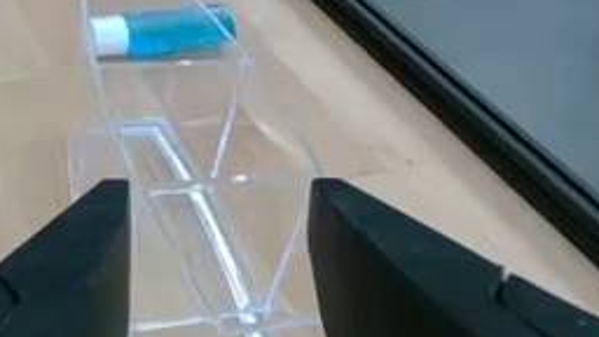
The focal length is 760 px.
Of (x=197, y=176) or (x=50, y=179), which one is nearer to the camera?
(x=50, y=179)

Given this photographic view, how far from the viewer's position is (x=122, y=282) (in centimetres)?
9.0

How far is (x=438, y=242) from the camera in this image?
3.50 inches

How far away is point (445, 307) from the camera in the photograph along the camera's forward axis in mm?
73

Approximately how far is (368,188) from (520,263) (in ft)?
0.250

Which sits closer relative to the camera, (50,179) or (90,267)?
(90,267)

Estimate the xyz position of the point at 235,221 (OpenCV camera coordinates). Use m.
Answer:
(-0.031, 0.024, 0.353)

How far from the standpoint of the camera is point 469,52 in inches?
93.96

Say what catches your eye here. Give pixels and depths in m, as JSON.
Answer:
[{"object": "blue tube", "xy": [164, 31], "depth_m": 0.433}]

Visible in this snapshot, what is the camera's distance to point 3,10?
16.83 inches

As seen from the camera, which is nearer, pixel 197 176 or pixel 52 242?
pixel 52 242

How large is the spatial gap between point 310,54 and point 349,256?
15.74 inches

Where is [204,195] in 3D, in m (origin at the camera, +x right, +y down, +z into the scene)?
(-0.046, 0.013, 0.359)

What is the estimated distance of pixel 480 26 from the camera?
100.32 inches

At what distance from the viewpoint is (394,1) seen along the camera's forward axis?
2.544m

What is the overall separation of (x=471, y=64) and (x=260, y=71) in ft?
6.463

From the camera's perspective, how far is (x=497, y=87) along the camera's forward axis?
226.8cm

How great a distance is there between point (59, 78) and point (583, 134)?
200.8cm
